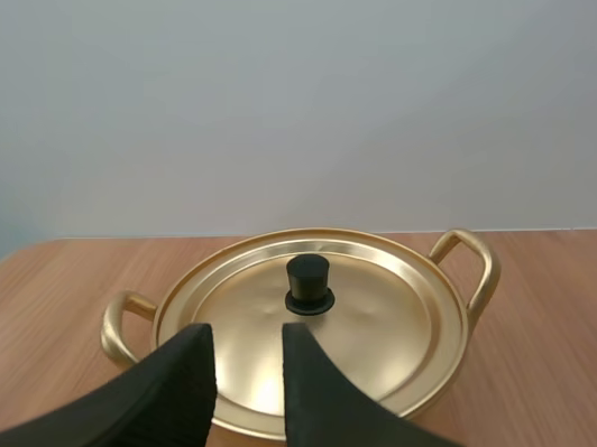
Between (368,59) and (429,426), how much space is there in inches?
10.78

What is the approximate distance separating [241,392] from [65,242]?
0.369m

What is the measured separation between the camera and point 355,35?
0.349 m

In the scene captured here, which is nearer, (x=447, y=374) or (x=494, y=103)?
(x=447, y=374)

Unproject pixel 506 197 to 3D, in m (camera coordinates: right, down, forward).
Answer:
(0.195, -0.024, 0.409)

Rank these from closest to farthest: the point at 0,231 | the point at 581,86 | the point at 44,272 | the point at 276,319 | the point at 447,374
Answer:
1. the point at 447,374
2. the point at 276,319
3. the point at 581,86
4. the point at 44,272
5. the point at 0,231

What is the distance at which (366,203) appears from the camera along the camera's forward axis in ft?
1.388

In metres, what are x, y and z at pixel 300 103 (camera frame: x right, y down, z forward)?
(0.001, -0.104, 0.380)

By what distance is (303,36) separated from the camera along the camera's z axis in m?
0.352

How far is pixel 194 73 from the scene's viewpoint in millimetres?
373

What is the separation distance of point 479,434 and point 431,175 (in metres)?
0.231

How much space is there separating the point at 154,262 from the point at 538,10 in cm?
38.7

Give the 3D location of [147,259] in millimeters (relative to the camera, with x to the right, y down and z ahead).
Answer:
(-148, 35, 426)

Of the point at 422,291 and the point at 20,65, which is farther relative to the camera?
the point at 20,65

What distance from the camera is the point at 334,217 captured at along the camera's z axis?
1.424 feet

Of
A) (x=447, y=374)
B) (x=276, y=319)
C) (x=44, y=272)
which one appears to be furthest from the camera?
(x=44, y=272)

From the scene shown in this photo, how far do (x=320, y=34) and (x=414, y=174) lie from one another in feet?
0.489

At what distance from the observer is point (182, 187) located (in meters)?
0.431

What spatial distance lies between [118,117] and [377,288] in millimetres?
291

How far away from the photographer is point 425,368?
0.627 ft

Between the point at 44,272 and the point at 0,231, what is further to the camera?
the point at 0,231

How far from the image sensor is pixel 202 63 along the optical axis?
0.368m

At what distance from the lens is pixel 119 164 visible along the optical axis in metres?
0.423
